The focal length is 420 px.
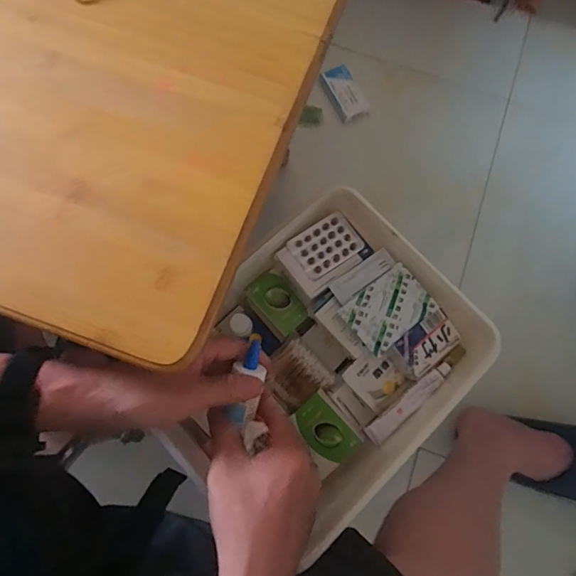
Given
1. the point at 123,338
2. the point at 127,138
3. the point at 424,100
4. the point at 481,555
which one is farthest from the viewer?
the point at 424,100

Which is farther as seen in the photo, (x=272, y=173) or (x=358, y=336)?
(x=358, y=336)

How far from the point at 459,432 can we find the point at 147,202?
0.624m

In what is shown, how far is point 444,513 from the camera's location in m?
0.521

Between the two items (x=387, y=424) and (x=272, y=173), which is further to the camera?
(x=387, y=424)

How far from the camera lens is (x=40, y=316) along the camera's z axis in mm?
290

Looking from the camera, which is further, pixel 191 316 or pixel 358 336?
pixel 358 336

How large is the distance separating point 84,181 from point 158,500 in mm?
356

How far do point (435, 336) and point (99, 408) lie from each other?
0.360 metres

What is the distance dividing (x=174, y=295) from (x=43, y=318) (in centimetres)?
9.0

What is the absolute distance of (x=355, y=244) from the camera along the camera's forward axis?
1.688 feet

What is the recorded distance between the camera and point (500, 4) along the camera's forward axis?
3.447ft

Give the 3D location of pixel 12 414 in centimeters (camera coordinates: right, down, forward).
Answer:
(-19.9, 9.1, 30.6)

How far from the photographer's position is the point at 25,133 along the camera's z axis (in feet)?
1.066

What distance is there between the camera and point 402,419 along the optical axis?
484mm

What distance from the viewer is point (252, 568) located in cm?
28.5

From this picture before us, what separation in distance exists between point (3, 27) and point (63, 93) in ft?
0.272

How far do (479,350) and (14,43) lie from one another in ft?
1.714

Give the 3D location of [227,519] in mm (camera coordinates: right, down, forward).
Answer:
(-43, 164, 300)

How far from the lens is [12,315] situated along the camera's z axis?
0.290 meters

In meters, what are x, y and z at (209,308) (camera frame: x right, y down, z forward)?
(-0.055, 0.014, 0.298)

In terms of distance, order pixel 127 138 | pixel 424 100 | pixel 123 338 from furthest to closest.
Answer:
pixel 424 100 → pixel 127 138 → pixel 123 338

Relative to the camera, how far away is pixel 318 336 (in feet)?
1.846
